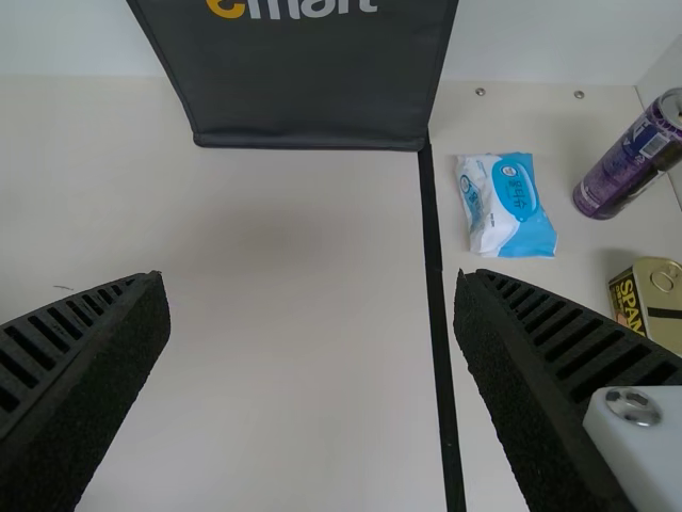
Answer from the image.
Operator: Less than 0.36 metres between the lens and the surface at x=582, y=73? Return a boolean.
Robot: false
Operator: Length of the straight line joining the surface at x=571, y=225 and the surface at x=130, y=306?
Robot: My estimate is 0.520 metres.
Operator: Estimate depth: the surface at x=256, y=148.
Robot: Maybe 0.535 metres.
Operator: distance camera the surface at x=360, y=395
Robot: 0.411 metres.
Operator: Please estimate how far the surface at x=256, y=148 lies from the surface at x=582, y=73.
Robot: About 0.467 metres apart.
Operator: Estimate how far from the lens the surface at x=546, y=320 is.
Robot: Close to 0.091 metres.
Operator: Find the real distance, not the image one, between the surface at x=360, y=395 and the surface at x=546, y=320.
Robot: Roughly 0.344 metres in a straight line.
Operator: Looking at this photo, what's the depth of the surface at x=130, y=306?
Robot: Roughly 0.094 metres.
